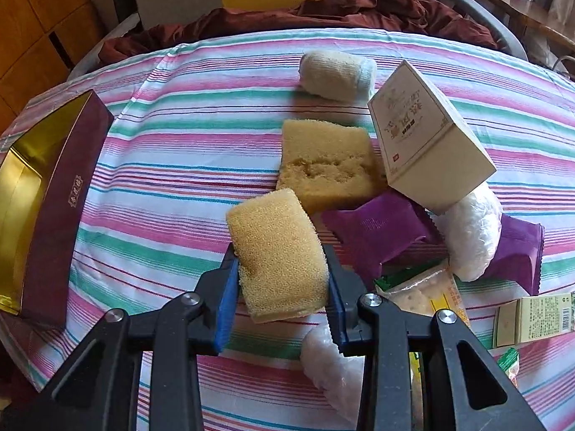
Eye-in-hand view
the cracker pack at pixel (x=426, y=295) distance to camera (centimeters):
11.7
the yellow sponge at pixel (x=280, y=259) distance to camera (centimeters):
9.9
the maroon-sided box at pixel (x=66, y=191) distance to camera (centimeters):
18.7
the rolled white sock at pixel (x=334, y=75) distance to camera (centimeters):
21.2
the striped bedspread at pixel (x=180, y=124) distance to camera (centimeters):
25.1
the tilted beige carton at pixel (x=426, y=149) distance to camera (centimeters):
11.3
